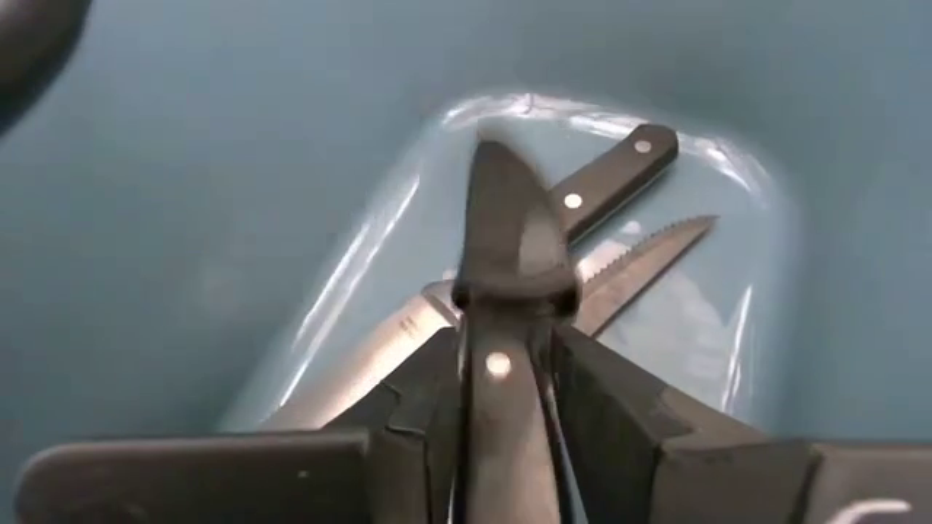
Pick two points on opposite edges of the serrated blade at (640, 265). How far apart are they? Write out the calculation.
Real size ≈ 1.4 cm
Edge pixels: (627, 251), (654, 281)
Apparent size = √((654 - 627)² + (281 - 251)²) = 40 px
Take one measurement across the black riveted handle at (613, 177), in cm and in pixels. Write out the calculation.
Real size ≈ 2.1 cm
Edge pixels: (598, 156), (631, 200)
Apparent size = √((631 - 598)² + (200 - 156)²) = 55 px
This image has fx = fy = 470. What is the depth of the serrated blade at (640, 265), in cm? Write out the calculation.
Distance from the camera = focal length × real size / apparent size = 470 × 1.4 / 40 = 16.4 cm
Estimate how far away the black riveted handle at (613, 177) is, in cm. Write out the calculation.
Distance from the camera = focal length × real size / apparent size = 470 × 2.1 / 55 = 17.9 cm
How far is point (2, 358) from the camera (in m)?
0.096
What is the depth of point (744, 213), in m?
0.173
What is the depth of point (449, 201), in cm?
20.0
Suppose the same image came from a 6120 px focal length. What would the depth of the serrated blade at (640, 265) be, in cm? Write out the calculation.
Distance from the camera = focal length × real size / apparent size = 6120 × 1.4 / 40 = 214.2 cm
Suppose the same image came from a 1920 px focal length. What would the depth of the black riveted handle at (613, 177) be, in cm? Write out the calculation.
Distance from the camera = focal length × real size / apparent size = 1920 × 2.1 / 55 = 73.3 cm
